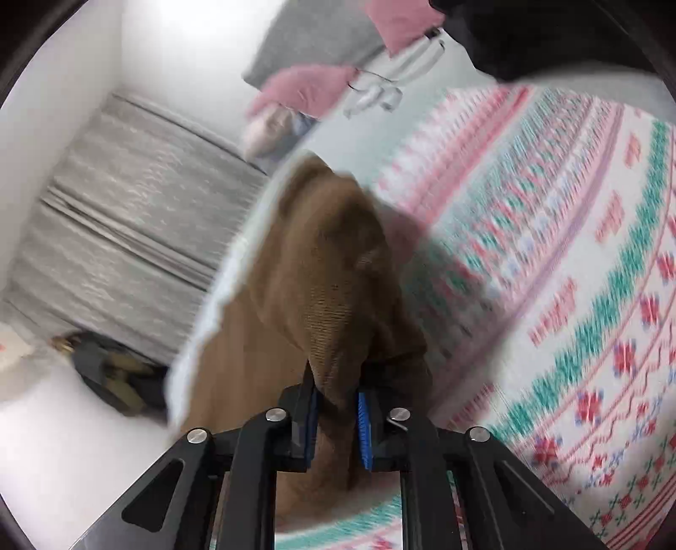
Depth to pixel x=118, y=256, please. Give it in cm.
roughly 163.3 cm

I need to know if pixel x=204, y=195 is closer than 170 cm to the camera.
no

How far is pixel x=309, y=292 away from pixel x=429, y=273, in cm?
roughly 10.7 cm

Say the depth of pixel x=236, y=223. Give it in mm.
roughly 2273 mm

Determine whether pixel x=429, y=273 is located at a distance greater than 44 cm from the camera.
no

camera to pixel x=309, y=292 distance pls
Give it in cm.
roughly 10.4 cm

